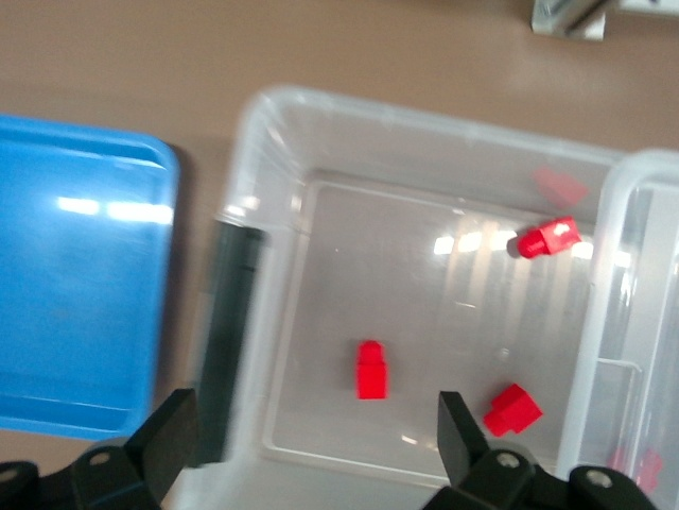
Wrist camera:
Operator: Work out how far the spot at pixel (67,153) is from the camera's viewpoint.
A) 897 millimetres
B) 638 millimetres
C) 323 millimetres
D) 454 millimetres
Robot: D
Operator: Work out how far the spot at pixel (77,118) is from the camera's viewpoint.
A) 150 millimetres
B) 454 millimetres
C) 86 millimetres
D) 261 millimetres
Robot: B
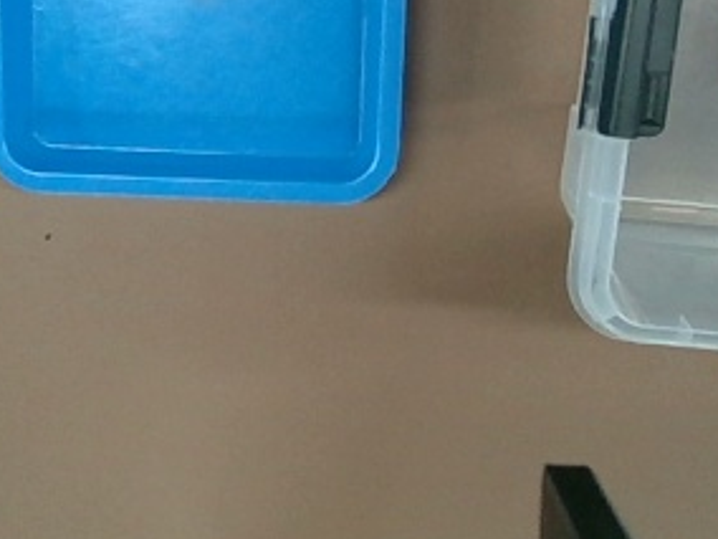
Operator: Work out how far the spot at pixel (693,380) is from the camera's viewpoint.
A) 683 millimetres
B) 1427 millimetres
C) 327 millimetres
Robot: A
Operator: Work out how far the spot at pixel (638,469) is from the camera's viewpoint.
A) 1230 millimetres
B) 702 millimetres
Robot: B
